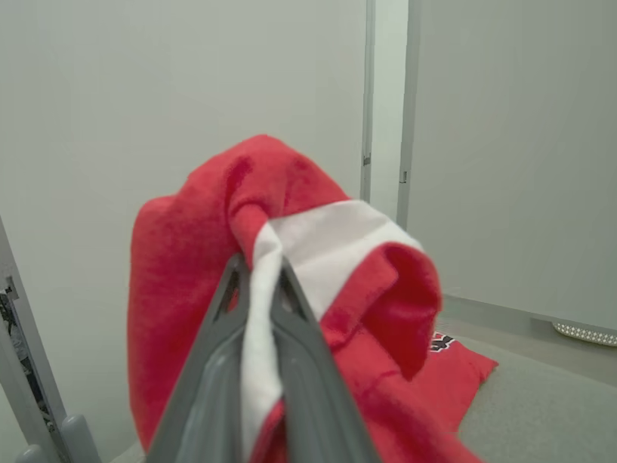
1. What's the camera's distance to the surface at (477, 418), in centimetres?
Approximately 44.2 cm
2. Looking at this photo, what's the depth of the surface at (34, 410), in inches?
Approximately 20.0 in
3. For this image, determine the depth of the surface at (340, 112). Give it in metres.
Approximately 1.062 m
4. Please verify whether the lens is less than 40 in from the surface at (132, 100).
Yes
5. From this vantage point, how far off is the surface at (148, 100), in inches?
Approximately 22.7 in
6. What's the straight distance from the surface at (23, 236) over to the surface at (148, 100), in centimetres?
Approximately 27.9 cm
